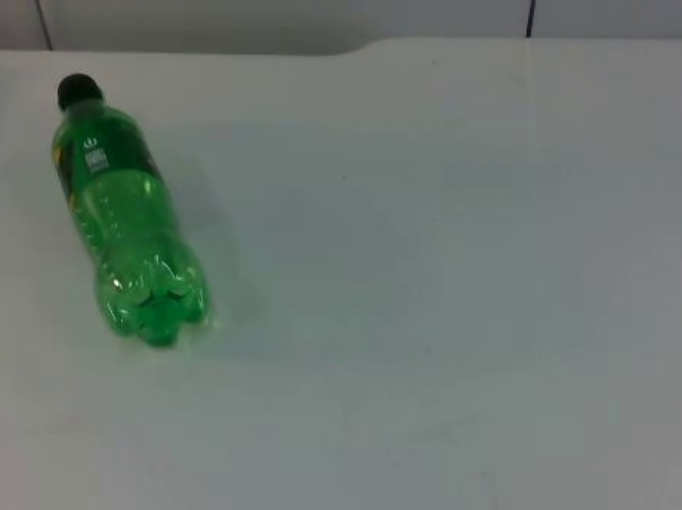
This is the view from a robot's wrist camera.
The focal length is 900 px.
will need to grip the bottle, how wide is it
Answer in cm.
5.8cm
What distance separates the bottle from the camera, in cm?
50.0cm
